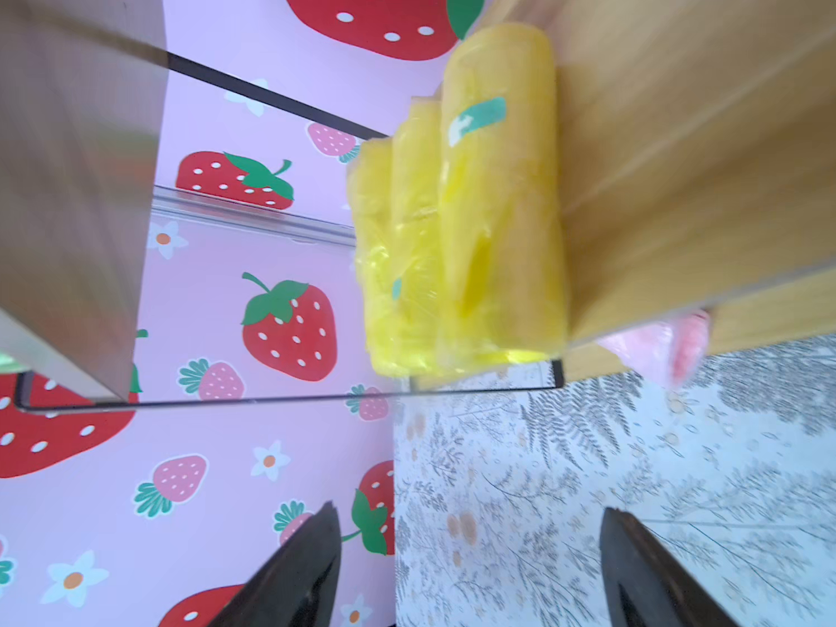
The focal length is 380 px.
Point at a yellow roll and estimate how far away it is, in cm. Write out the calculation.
Position in the image: (500, 232)
Edge pixels: (489, 27), (506, 362)
Size in the image = sqrt((506 - 489)**2 + (362 - 27)**2) = 335 px
Real size ~ 13.3 cm
Depth = focal length * real size / size in the image = 380 * 13.3 / 335 = 15.1 cm
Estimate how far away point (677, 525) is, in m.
0.287
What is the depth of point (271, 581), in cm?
7.3
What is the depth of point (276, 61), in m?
0.418
